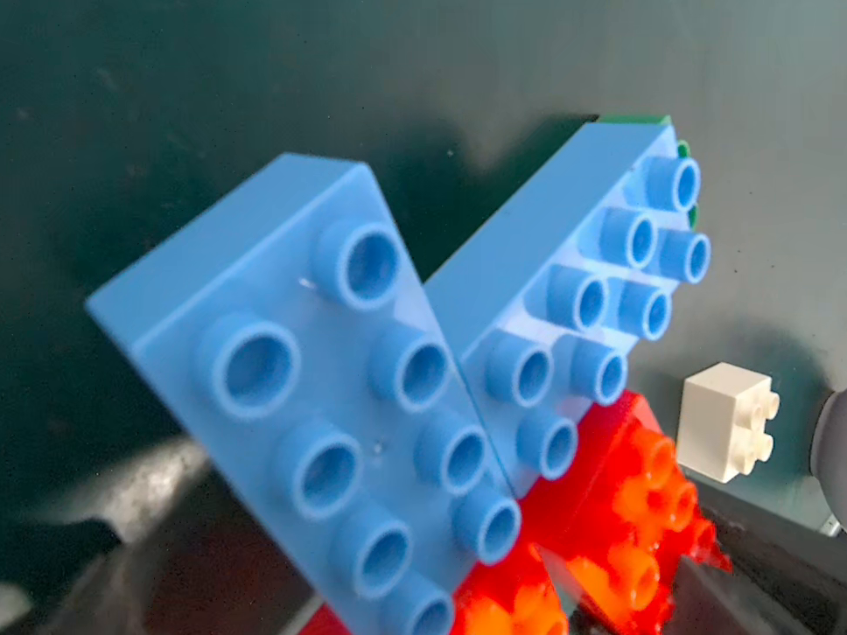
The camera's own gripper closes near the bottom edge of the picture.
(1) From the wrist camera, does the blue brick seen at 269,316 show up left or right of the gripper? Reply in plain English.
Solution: To line up with the blue brick seen at 269,316, the gripper must shift left.
